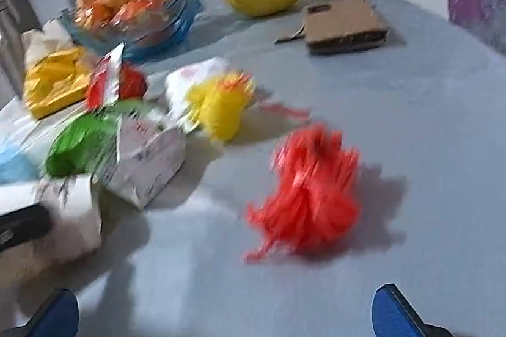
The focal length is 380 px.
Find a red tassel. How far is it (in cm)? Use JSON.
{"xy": [311, 212], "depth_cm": 16.2}
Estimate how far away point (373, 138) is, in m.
0.23
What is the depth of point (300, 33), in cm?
41.1
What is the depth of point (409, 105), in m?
0.24
